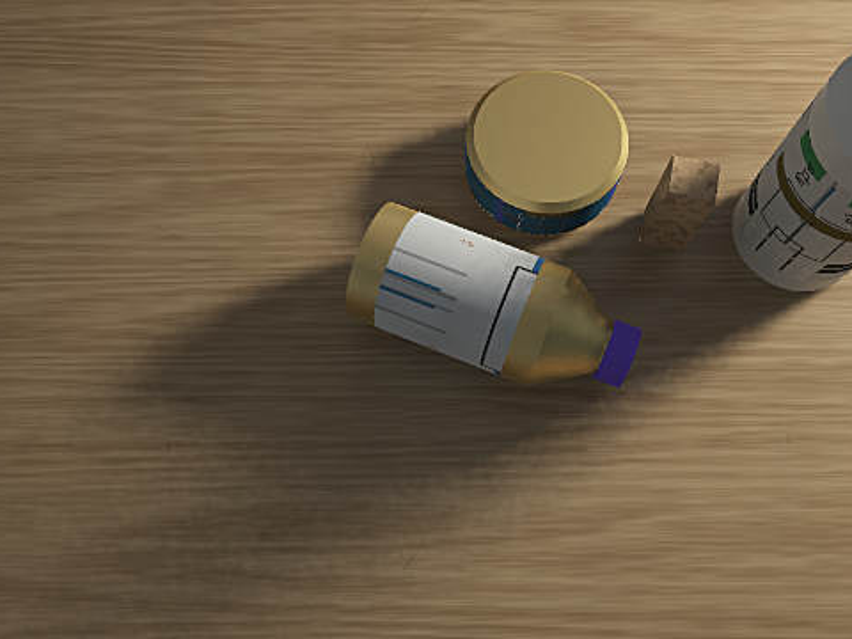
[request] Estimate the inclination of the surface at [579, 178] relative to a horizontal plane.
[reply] 0°
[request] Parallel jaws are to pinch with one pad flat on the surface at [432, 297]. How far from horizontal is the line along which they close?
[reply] 59°
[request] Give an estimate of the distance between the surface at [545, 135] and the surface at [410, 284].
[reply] 11.4cm
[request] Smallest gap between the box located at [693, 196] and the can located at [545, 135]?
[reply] 1.9cm
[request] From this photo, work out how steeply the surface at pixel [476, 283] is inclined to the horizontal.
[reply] 5°
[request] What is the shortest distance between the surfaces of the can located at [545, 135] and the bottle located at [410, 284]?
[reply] 2.3cm
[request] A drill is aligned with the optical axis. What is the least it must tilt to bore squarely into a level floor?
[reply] 18°
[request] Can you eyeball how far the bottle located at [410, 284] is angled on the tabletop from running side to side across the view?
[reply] 23°
